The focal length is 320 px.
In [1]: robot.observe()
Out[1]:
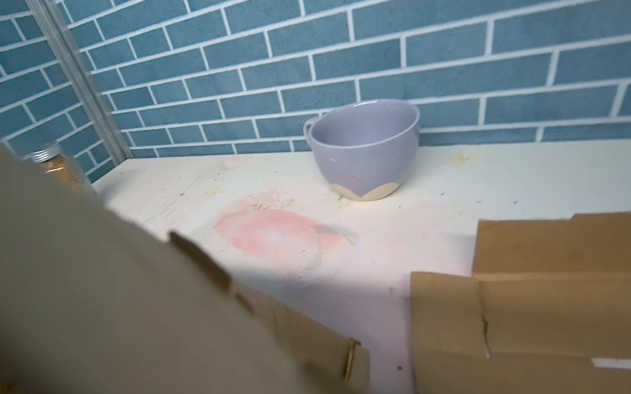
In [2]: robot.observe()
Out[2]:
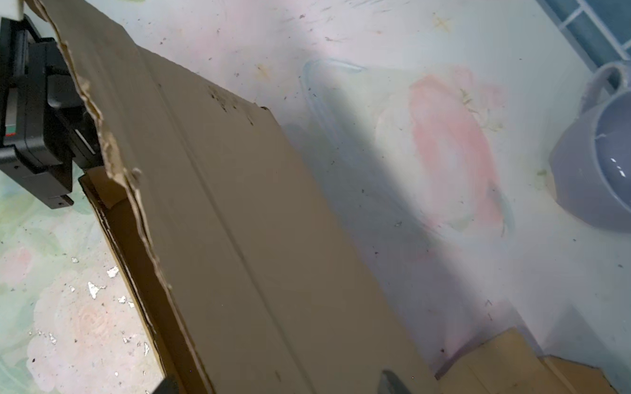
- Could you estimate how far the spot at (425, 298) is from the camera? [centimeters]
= 32.9
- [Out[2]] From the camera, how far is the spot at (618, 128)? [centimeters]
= 35.4
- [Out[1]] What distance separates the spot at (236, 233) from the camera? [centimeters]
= 37.6
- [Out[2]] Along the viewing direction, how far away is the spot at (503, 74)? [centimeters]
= 40.4
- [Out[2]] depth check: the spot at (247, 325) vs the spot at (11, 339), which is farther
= spot at (11, 339)
